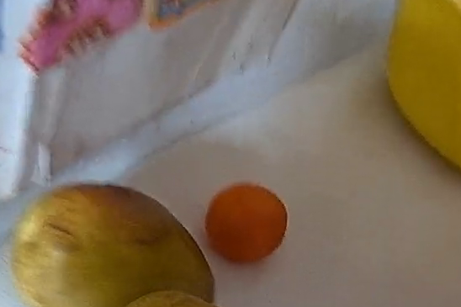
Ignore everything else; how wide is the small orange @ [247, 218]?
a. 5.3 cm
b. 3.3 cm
b.
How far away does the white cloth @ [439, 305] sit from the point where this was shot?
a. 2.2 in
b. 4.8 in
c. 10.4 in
c.
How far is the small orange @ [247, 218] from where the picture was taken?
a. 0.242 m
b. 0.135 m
a.
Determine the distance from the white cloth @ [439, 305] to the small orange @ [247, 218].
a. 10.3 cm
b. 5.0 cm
a.
